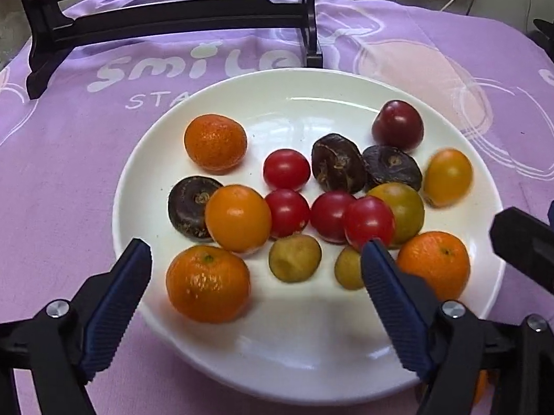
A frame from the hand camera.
Distance of the yellow-green fruit at pixel (x=294, y=257) relative to the white plate at pixel (x=313, y=361)?
5.8 centimetres
Would the yellow-green fruit go between two walls 6 centimetres apart?
yes
For this image, determine the depth of the white plate.
14.1 centimetres
